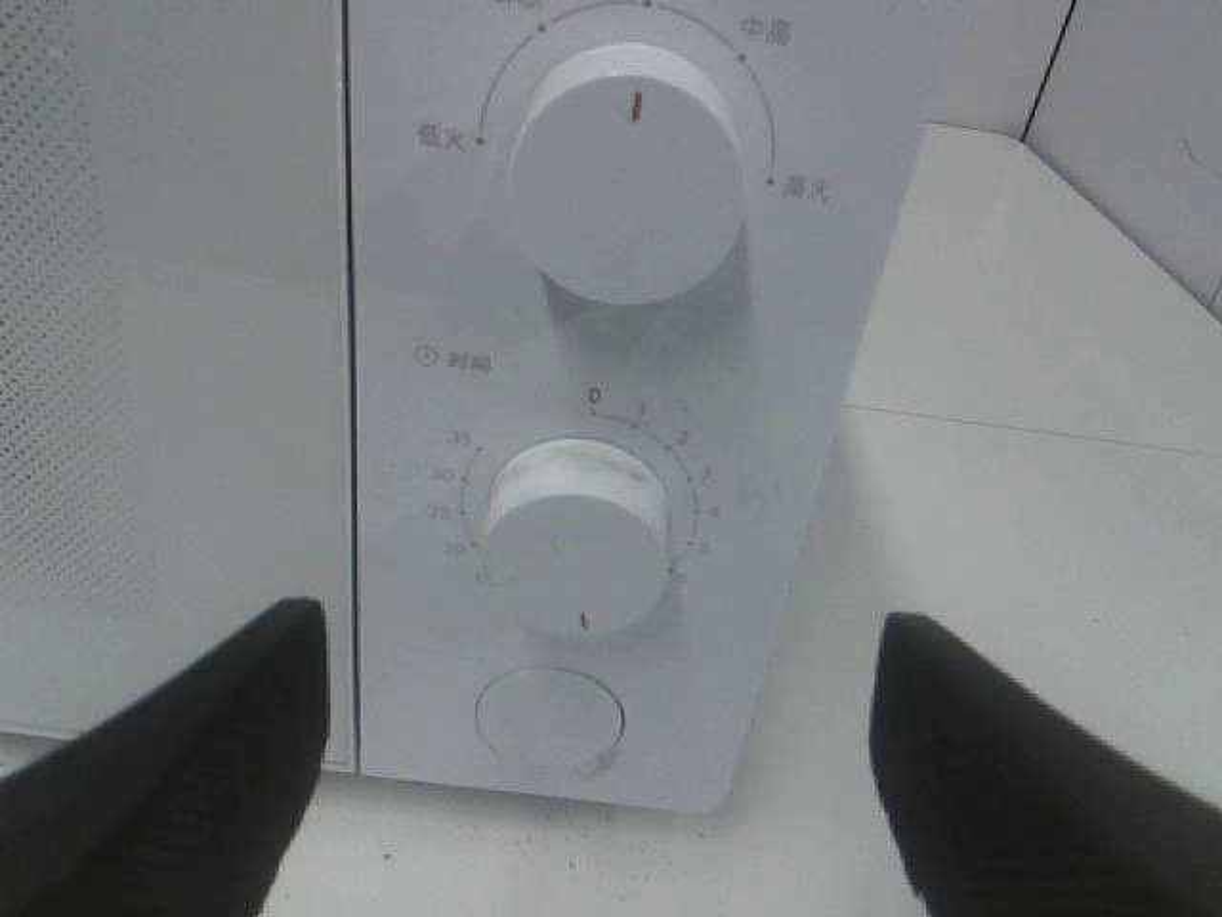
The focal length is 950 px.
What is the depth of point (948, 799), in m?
0.102
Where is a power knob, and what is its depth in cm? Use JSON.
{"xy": [627, 176], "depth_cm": 14.1}
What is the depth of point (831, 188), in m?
0.158
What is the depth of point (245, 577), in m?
0.204
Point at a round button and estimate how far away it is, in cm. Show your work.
Location: (550, 719)
Edges: (475, 710), (623, 727)
Size in the image = sqrt((623 - 475)**2 + (727 - 710)**2) = 149 px
True size ~ 3.5 cm
Depth = focal length * true size / size in the image = 950 * 3.5 / 149 = 22.3 cm
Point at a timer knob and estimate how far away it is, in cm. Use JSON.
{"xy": [573, 535], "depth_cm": 17.6}
